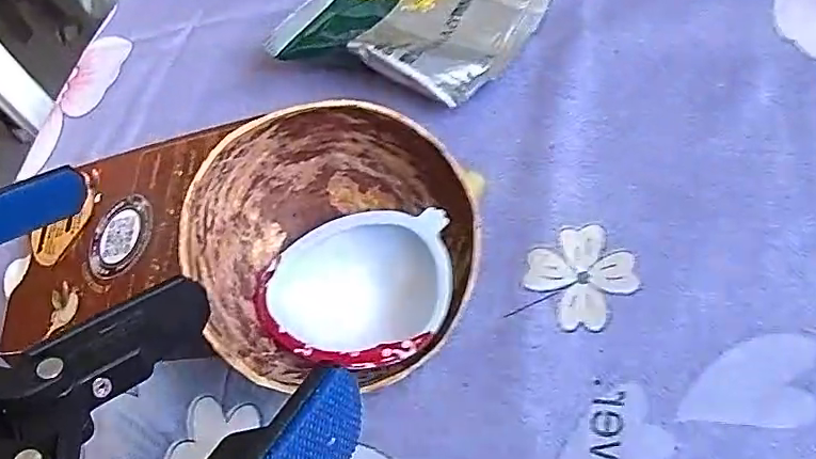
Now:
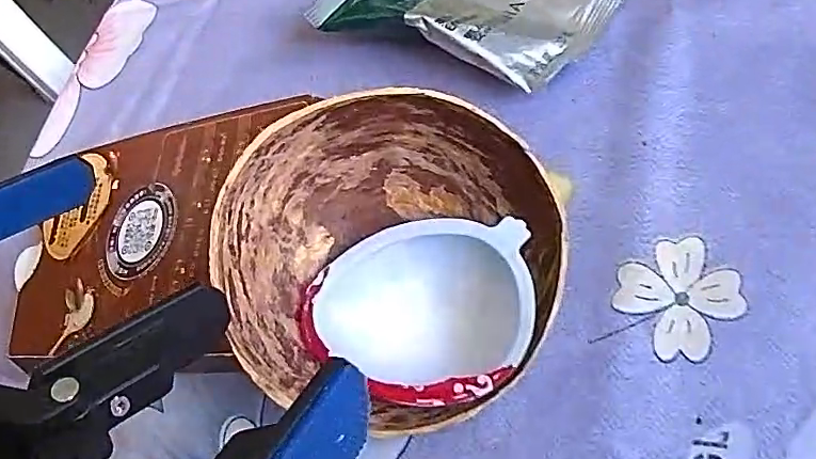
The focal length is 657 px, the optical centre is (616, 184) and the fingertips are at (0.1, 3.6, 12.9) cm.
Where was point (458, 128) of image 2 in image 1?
[388, 135]
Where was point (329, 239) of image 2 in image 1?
[281, 233]
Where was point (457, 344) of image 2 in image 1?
[385, 316]
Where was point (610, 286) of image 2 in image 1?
[521, 269]
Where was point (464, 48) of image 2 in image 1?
[399, 71]
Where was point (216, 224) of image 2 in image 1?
[184, 219]
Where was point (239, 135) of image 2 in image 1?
[206, 149]
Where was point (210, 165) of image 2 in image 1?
[181, 178]
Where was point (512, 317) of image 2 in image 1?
[431, 290]
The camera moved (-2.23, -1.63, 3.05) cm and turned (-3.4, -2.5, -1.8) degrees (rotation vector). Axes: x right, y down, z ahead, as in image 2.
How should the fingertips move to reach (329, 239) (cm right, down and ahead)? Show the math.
Match in image 1: (281, 233)
Lens distortion: large, but it mostly cancels out here
Without the rotation = (281, 233) rotated by (3.4, 2.5, 1.8) degrees = (316, 183)
Disparity in y = 183 - 239 = -56 px
Pixels from centre = 183 - 184 = -1 px
Depth = (focal length * move down - pixels from centre * move ahead) / disparity = (657 * (-1.63) - (-1) * 3.05) / (-56) = (-1070.91 - (-3.05)) / (-56) = -1067.86 / (-56) = 19.1 cm
Right of the camera ≈ -9.0 cm
Down from the camera ≈ 1.7 cm
From the fingertips = (right, down, depth) - fingertips = (-9.0, 1.7, 19.1) - (0.1, 3.6, 12.9) = (-9.1, -1.9, 6.2) cm
If I closed now, would that point be between the fingertips? no
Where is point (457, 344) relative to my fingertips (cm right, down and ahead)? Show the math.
Match in image 1: (385, 316)
Lens distortion: small
Without the rotation = (385, 316) rotated by (3.4, 2.5, 1.8) degrees = (415, 268)
Disparity in y = 268 - 344 = -76 px
Pixels from centre = 268 - 184 = 84 px
Depth = (focal length * move down - pixels from centre * move ahead) / disparity = (657 * (-1.63) - 84 * 3.05) / (-76) = (-1070.91 - 256.2) / (-76) = -1327.11 / (-76) = 17.5 cm
Right of the camera ≈ -4.4 cm
Down from the camera ≈ 4.4 cm
From the fingertips = (right, down, depth) - fingertips = (-4.4, 4.4, 17.5) - (0.1, 3.6, 12.9) = (-4.5, 0.8, 4.6) cm
If I closed now, would that point be between the fingertips? no
